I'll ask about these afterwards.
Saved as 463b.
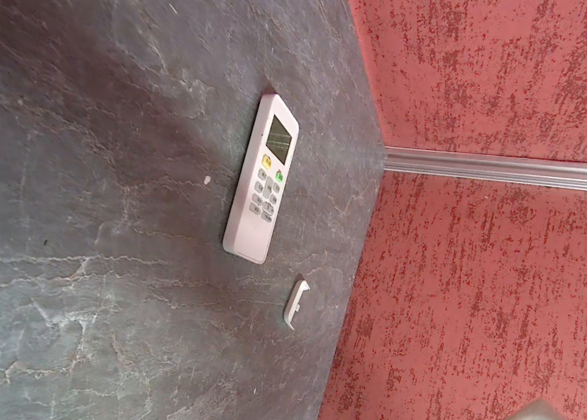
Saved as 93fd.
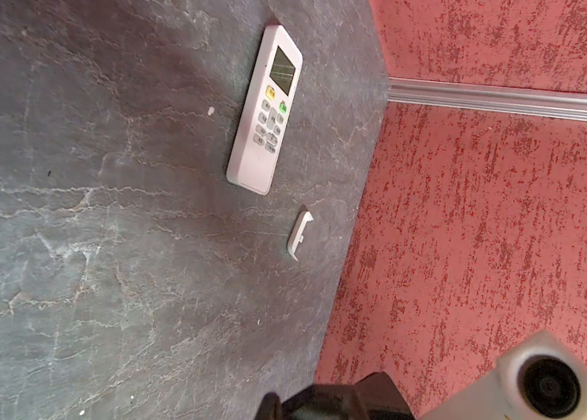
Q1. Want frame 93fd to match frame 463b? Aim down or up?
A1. up

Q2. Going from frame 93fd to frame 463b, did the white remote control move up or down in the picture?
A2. down

